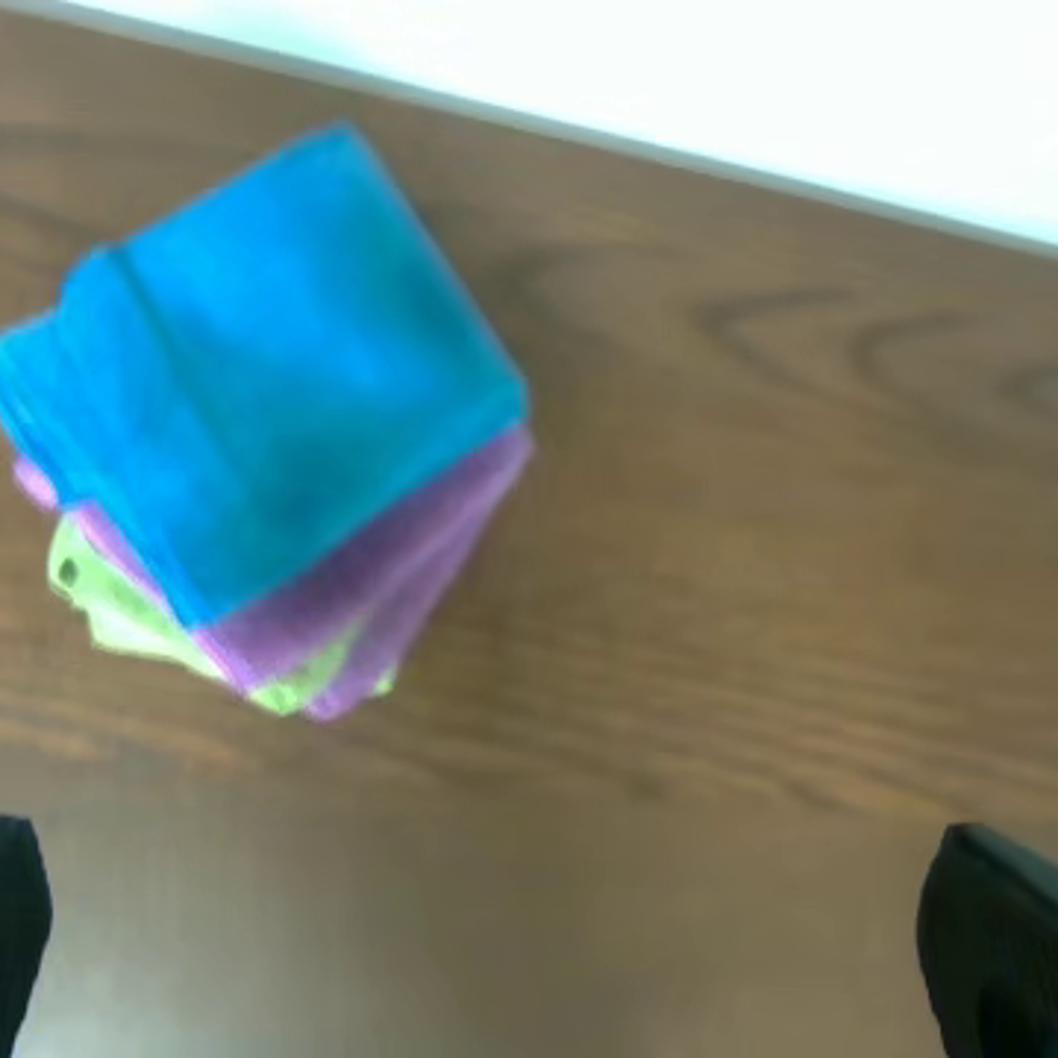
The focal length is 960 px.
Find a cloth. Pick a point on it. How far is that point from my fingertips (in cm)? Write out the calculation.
Where the fingertips would meet: at (464, 868), depth ≈ 9.5 cm
Cloth: at (263, 377), depth ≈ 31.7 cm
Ahead = object depth - fingertip depth = 31.7 - 9.5 = 22.2 cm
Right of the fingertips ≈ -6.9 cm
Down from the fingertips ≈ -8.5 cm
Straight-line distance = √(ahead² + right² + down²) = √(22.2² + (-6.9)² + (-8.5)²) = 24.8 cm
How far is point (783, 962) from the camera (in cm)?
42.6
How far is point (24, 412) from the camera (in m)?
0.287
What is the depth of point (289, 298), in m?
0.320
